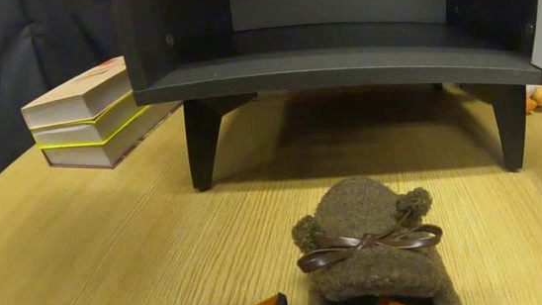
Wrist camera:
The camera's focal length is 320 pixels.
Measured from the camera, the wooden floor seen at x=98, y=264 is 24.6 centimetres away.
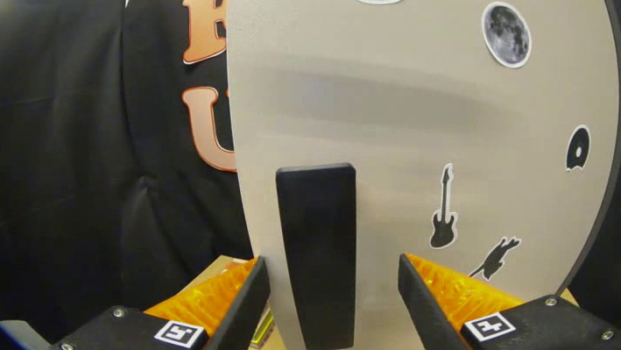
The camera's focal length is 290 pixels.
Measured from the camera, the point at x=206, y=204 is 92.3 centimetres away.
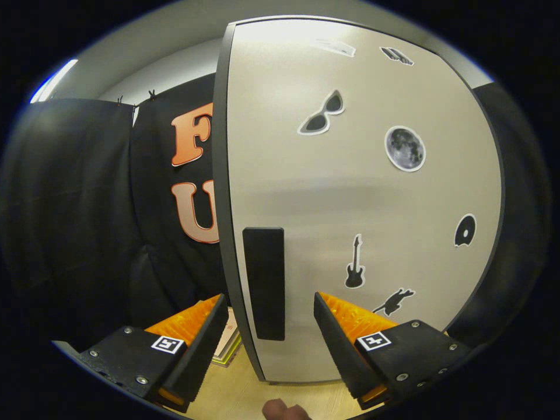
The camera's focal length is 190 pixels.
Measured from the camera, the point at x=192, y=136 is 70.0 centimetres away.
